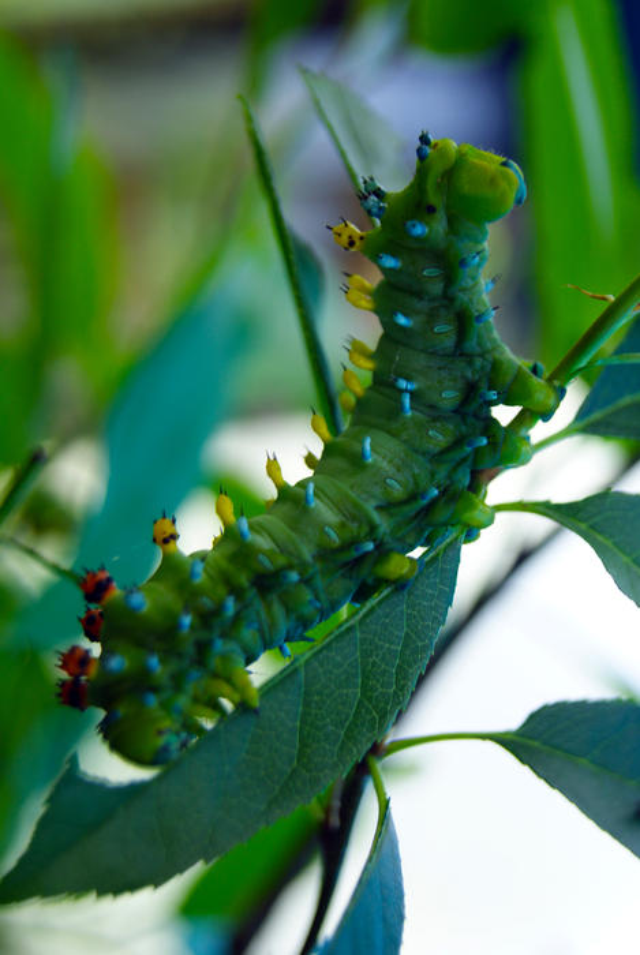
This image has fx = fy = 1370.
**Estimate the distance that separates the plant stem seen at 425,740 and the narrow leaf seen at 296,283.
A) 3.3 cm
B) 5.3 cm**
B

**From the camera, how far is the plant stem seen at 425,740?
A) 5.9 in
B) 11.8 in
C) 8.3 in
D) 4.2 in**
A

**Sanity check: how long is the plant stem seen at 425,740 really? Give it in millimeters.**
12 mm.

